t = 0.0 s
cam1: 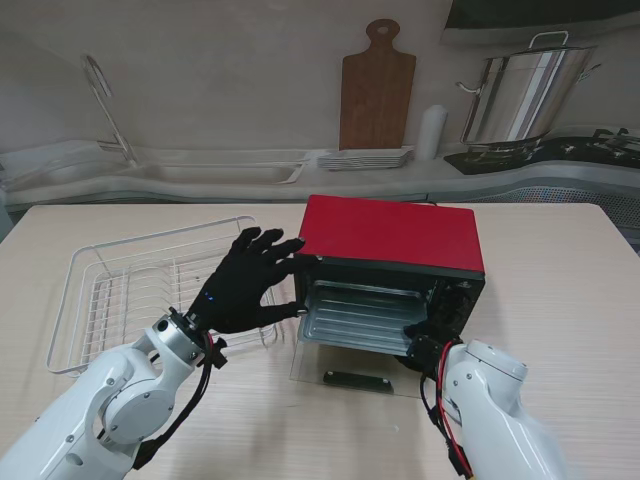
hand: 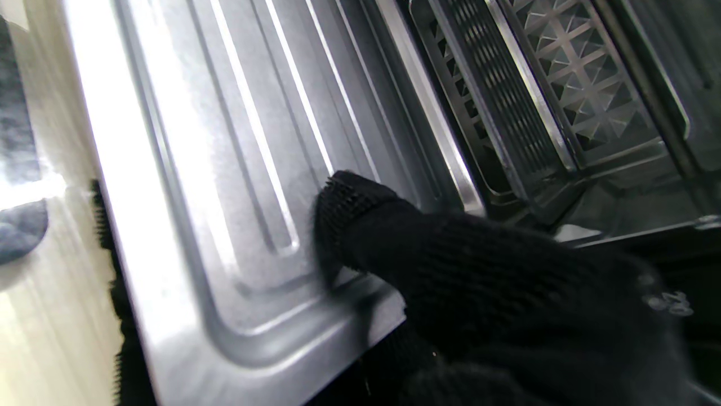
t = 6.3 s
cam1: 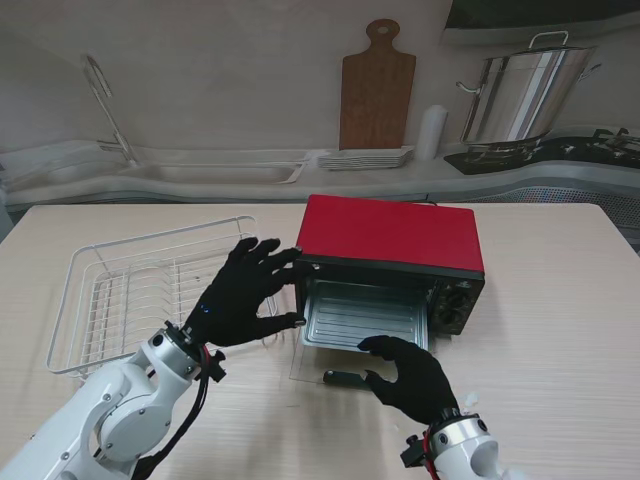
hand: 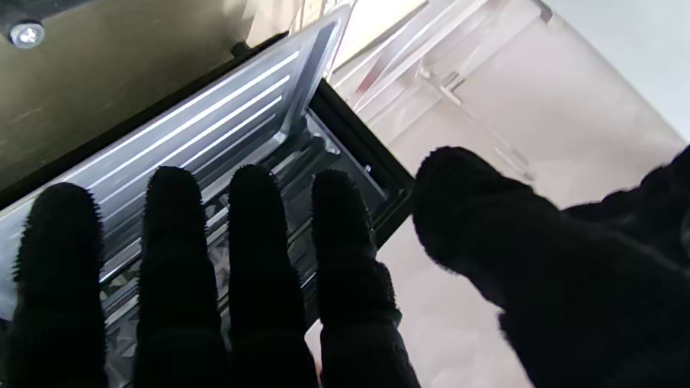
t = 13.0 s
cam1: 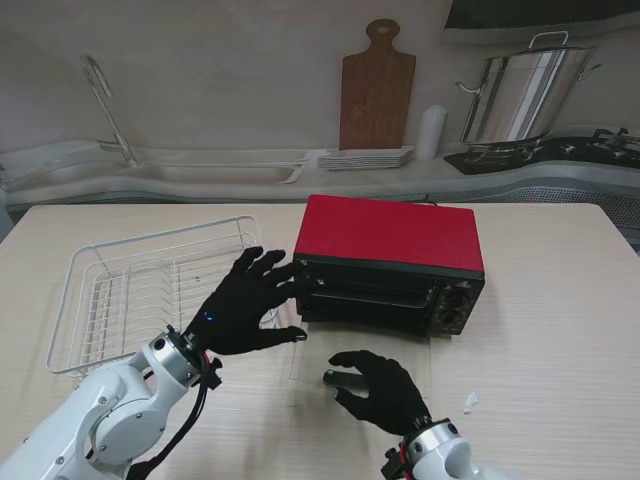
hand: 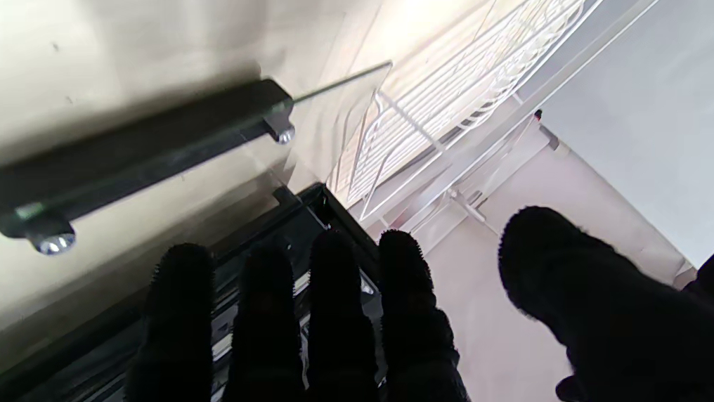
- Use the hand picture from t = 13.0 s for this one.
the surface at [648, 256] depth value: 865 mm
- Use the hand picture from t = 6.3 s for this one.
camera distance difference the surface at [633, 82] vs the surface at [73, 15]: 836 mm
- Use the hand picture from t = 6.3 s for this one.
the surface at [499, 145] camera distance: 841 mm
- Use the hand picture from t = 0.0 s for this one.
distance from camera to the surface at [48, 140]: 116 mm
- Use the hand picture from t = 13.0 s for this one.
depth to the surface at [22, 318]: 214 mm
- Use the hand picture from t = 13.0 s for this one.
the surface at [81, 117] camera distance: 138 mm
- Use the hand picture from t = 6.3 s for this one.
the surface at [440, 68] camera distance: 846 mm
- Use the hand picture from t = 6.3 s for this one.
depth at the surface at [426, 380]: 662 mm
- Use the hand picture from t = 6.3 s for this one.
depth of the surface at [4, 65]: 167 mm
